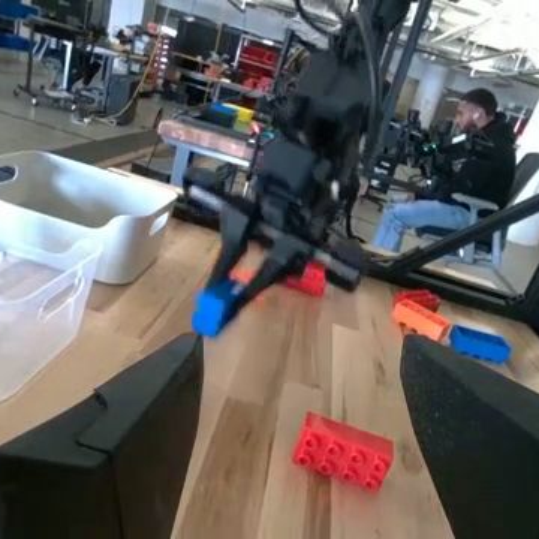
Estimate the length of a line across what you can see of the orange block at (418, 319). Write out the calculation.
Real size ≈ 6.9 cm
Edges: (394, 307), (446, 333)
Size in pixels = √((446 - 394)² + (333 - 307)²) = 58 px
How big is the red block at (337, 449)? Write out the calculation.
Real size ≈ 6.2 cm
Edges: (300, 437), (388, 467)
Size in pixels = √((388 - 300)² + (467 - 437)²) = 93 px
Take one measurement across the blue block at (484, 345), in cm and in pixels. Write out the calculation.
Real size ≈ 7.4 cm
Edges: (449, 336), (510, 353)
Size in pixels = √((510 - 449)² + (353 - 336)²) = 63 px
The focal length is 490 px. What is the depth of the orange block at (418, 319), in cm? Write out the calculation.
Depth = focal length · real size / size in pixels = 490 · 6.9 / 58 = 58.3 cm
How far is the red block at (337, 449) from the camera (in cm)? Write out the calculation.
Depth = focal length · real size / size in pixels = 490 · 6.2 / 93 = 32.7 cm
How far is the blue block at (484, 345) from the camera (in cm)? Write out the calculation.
Depth = focal length · real size / size in pixels = 490 · 7.4 / 63 = 57.6 cm
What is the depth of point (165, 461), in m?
0.08
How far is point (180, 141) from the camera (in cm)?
165.4
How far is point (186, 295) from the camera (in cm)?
52.0
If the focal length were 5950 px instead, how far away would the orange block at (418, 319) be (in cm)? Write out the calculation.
Depth = focal length · real size / size in pixels = 5950 · 6.9 / 58 = 707.8 cm
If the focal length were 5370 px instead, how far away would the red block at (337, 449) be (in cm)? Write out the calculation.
Depth = focal length · real size / size in pixels = 5370 · 6.2 / 93 = 358.0 cm
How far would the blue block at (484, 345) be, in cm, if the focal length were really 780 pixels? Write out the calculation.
Depth = focal length · real size / size in pixels = 780 · 7.4 / 63 = 91.6 cm
